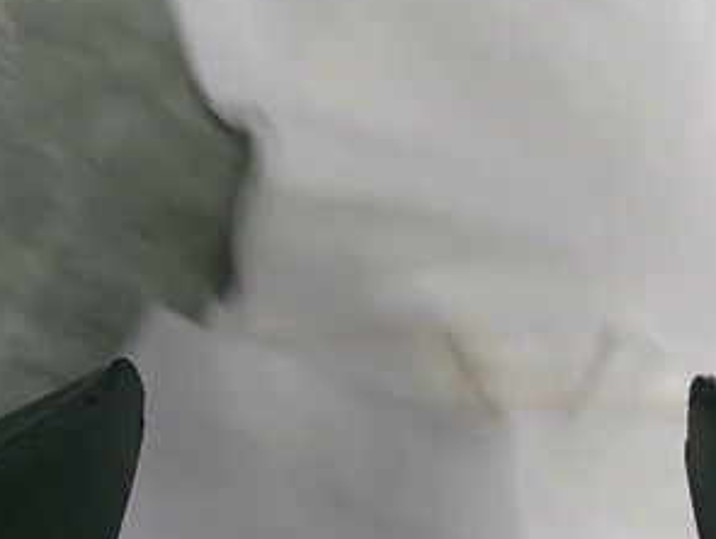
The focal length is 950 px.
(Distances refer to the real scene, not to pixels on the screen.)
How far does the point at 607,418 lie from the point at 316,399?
0.323 feet

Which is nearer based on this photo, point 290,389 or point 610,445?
point 290,389

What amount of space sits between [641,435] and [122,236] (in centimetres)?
17.6

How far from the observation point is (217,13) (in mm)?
228

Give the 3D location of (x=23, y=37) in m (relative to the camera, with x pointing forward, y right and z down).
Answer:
(0.215, -0.073, -0.051)

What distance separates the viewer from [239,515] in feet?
0.854

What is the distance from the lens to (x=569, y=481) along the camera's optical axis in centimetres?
29.7

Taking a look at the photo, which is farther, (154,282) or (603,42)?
(603,42)

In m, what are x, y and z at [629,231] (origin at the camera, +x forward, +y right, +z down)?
(0.283, 0.083, -0.011)

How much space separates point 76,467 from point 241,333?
12.0 centimetres

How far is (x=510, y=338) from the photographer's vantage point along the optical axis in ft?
0.910

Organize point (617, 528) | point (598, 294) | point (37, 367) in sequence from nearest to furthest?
1. point (37, 367)
2. point (598, 294)
3. point (617, 528)

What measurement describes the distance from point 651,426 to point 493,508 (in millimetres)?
61

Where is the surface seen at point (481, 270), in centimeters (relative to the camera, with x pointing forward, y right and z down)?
(26.8, 3.5, 0.0)

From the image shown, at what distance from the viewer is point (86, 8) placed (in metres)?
0.218

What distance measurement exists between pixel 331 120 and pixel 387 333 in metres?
0.061

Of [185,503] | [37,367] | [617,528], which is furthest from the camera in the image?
[617,528]

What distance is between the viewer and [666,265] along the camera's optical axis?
0.291 meters

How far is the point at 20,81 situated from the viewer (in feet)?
0.712

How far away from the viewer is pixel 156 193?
0.764 feet

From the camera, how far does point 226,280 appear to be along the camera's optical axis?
0.244 metres

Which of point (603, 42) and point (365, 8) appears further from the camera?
point (603, 42)

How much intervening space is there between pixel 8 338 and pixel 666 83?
19.2 cm
